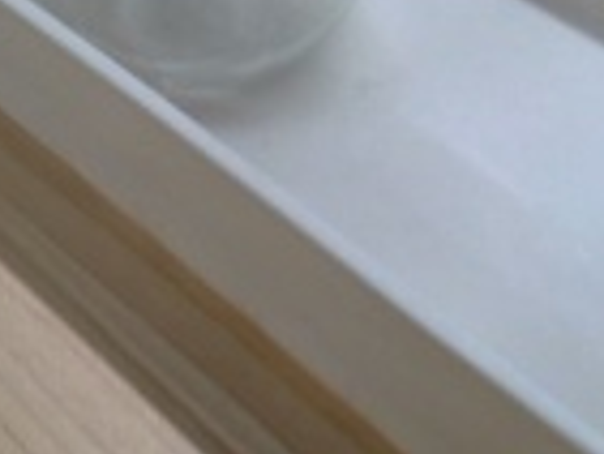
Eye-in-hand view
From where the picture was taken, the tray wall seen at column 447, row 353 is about 12.0cm away.
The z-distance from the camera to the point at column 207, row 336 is 17.4cm.
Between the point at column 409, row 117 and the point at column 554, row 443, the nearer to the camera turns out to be the point at column 554, row 443.
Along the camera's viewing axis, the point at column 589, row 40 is 23.2cm out.
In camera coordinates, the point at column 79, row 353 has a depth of 16.8cm.
